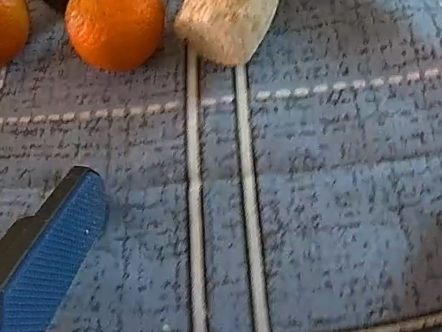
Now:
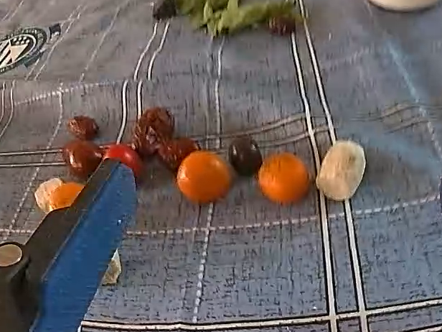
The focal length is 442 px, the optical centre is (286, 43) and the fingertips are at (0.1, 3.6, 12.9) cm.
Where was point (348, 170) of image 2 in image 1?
[240, 7]
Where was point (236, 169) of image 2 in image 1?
[44, 1]
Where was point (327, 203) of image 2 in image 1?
[201, 71]
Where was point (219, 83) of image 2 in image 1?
out of view
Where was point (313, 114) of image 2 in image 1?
out of view
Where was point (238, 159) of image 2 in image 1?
out of view
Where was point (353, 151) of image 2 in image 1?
out of view
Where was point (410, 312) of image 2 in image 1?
out of view
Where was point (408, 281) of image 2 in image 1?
[364, 275]
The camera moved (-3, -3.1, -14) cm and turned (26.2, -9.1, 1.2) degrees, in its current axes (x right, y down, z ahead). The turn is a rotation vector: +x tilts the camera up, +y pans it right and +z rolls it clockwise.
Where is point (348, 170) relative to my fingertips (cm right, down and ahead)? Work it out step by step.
In image 1: (240, 7)
Lens distortion: too large to triangulate
Estimated depth ≈ 24.9 cm
Right of the camera ≈ 3.6 cm
Down from the camera ≈ 7.4 cm
From the fingertips = (right, down, depth) - fingertips = (3.6, 7.4, 24.9) - (0.1, 3.6, 12.9) = (3.5, 3.8, 12.0) cm
Would closing now pinch that exact spot? no
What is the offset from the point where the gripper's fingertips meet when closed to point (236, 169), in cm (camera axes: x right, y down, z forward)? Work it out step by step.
In image 1: (44, 1)
Lens distortion: too large to triangulate
Estimated depth ≈ 28.1 cm
Right of the camera ≈ -3.3 cm
Down from the camera ≈ 8.3 cm
From the fingertips = (right, down, depth) - fingertips = (-3.3, 8.3, 28.1) - (0.1, 3.6, 12.9) = (-3.4, 4.7, 15.2) cm
Would closing now pinch that exact spot? no
